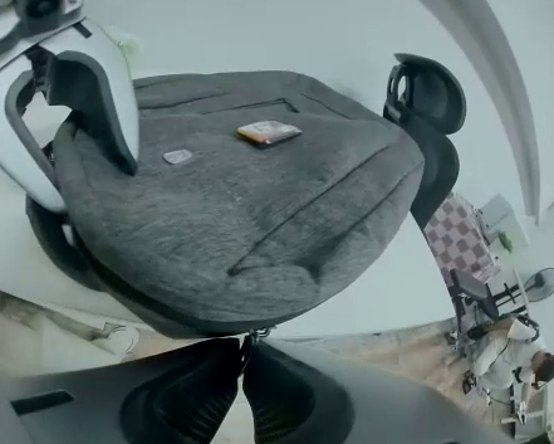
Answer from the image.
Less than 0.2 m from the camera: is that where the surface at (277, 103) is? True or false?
false
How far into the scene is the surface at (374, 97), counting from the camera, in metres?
0.709 m
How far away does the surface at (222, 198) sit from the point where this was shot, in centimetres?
13.2 cm
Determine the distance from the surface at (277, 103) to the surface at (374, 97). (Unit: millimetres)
701 mm
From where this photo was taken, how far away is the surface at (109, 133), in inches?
3.7 in
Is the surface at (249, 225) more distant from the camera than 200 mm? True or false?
false
